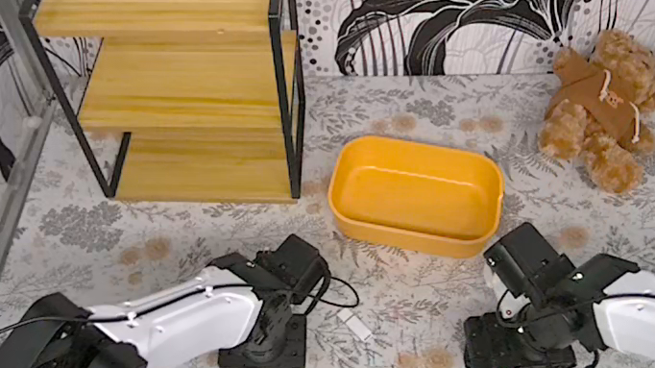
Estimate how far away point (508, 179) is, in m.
1.09
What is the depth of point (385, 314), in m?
0.95
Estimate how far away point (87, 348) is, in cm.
50.1
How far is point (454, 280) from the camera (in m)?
0.99
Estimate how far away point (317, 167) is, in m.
1.11
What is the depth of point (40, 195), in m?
1.09
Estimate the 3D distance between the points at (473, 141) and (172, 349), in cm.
71.5
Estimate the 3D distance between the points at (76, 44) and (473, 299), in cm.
78.7
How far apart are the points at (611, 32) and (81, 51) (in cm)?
91.9
